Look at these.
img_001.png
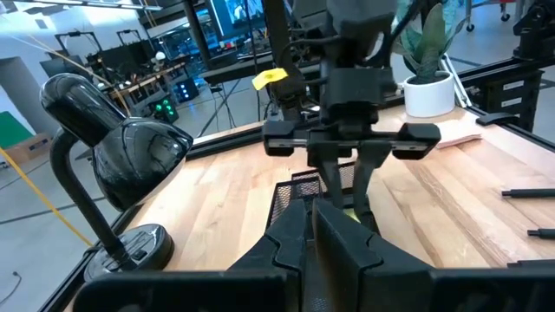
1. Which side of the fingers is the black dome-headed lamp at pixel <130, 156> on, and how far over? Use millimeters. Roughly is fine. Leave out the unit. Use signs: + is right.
-186
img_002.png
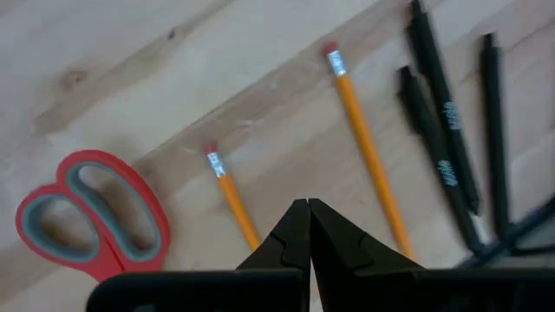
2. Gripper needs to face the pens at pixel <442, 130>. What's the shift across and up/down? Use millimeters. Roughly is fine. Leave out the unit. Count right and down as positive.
+96, -11
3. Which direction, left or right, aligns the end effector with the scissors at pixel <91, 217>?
left
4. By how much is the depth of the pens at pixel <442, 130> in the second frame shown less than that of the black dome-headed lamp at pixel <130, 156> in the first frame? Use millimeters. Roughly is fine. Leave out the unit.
146
